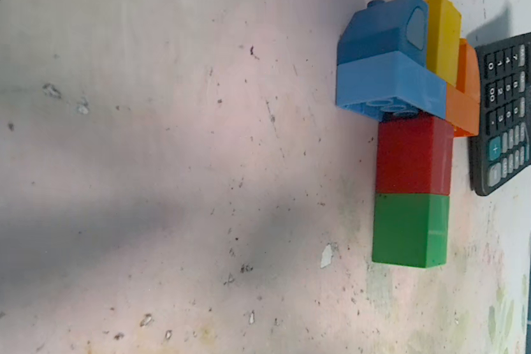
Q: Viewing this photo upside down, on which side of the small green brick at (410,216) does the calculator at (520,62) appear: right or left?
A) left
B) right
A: A
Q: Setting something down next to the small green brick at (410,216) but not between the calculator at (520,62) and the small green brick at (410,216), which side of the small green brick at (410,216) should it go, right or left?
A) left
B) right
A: A
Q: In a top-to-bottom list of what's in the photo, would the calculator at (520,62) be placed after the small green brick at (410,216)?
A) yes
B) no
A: B
